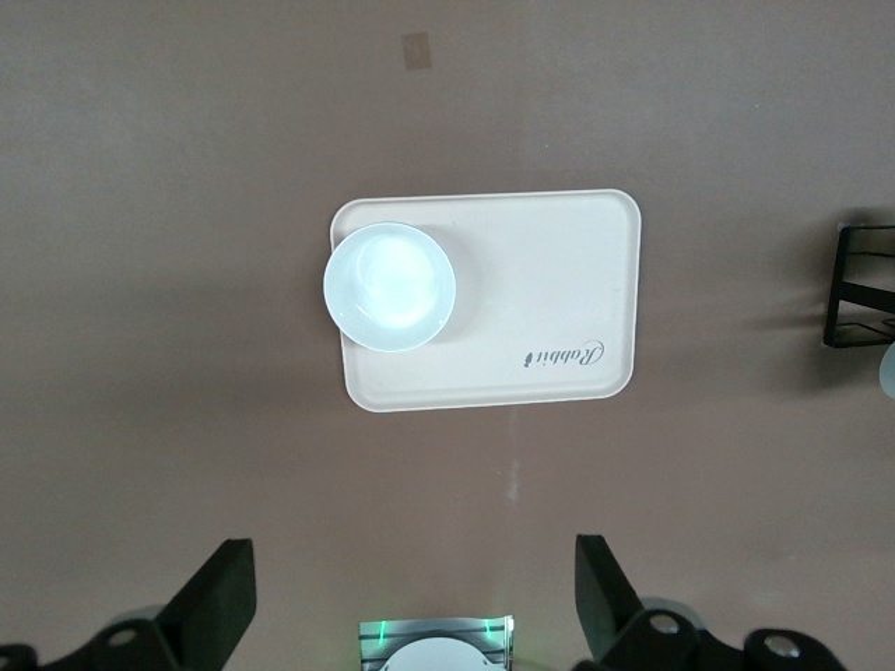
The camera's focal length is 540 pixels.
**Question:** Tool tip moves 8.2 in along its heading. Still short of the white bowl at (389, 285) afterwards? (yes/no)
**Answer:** Yes.

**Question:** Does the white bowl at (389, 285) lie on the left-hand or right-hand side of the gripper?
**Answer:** Left.

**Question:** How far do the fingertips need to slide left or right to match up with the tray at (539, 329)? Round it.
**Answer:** 10 cm to the right.

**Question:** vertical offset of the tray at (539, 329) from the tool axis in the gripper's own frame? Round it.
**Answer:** 4 cm up.

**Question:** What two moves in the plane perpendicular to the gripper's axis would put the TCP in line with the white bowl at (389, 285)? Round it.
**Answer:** 5 cm to the left / 8 cm up.

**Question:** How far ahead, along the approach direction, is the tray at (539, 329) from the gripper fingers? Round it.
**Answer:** 41 cm.

